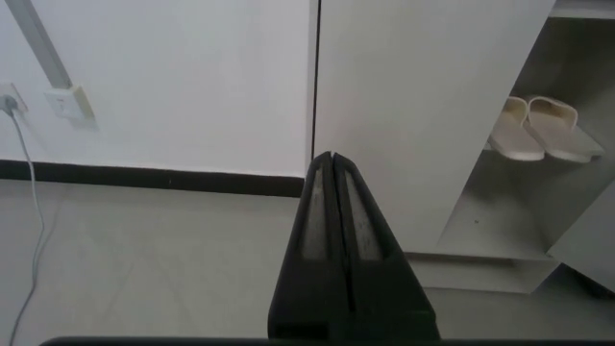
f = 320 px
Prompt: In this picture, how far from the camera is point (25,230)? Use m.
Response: The depth is 0.712 metres.

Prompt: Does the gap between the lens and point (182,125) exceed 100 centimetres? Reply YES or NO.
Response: NO.

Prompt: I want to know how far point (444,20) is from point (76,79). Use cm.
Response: About 68.3 centimetres.

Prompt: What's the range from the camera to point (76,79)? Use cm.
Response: 62.8 centimetres or so.

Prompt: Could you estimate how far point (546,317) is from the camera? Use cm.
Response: It's 60.7 centimetres away.

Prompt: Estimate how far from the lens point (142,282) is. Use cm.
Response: 63.1 centimetres, roughly.

